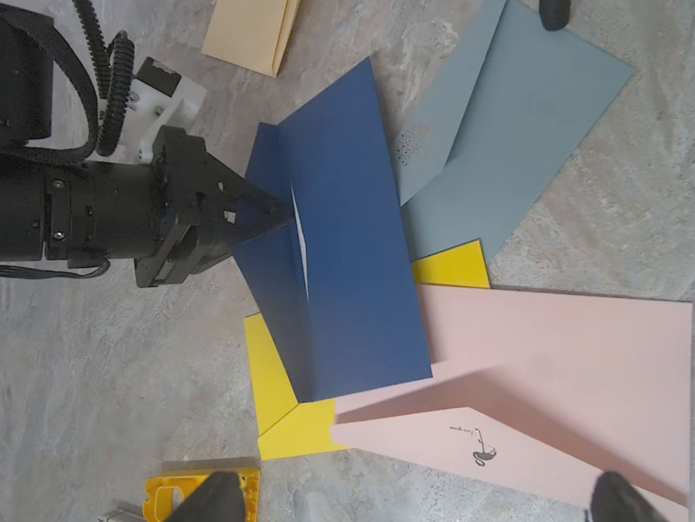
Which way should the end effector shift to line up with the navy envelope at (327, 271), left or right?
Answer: left
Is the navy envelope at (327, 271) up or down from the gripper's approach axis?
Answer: down
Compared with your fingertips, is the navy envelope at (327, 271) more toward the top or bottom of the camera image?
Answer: top
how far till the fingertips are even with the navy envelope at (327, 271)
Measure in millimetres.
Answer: roughly 236 mm
